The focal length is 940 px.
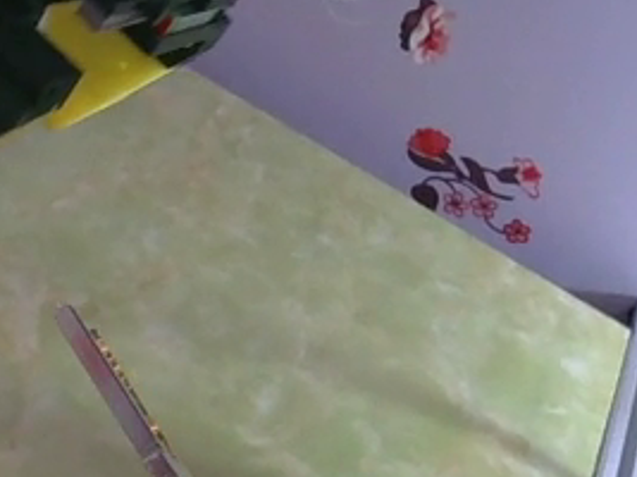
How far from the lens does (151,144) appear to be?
2.029 feet

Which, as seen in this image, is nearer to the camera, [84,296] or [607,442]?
[84,296]

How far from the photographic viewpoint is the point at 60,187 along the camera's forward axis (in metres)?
0.549

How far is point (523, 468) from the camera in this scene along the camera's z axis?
0.512 m

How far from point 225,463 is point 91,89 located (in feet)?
0.597

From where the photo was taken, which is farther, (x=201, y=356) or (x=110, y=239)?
(x=110, y=239)

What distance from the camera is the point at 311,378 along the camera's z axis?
504 mm

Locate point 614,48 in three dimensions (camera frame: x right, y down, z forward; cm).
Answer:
(19.6, -12.5, 64.1)

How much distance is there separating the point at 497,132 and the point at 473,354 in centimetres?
19.3

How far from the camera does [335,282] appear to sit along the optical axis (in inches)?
22.81

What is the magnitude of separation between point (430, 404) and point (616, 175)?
252 millimetres

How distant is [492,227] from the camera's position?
28.60 inches

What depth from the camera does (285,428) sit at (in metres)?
0.469

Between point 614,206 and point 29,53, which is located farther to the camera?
point 614,206

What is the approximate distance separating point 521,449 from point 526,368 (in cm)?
7.2

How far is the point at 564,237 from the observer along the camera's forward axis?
70.9cm

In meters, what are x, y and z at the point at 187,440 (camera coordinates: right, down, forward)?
(-0.063, 0.096, 0.439)
